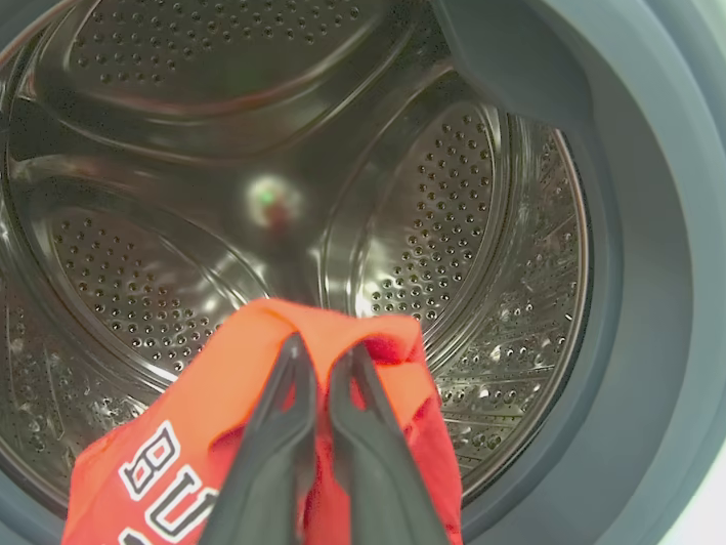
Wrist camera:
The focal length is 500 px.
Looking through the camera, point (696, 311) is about 16.6 cm away.
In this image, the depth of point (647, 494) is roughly 19.2 cm.
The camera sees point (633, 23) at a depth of 12.9 cm.
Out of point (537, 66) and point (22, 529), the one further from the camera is point (22, 529).
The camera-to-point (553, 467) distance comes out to 22.6 cm.
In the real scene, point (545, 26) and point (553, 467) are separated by 18.2 cm, point to point.
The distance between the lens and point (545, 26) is 14.2 cm.
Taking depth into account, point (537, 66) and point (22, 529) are 30.2 cm apart.
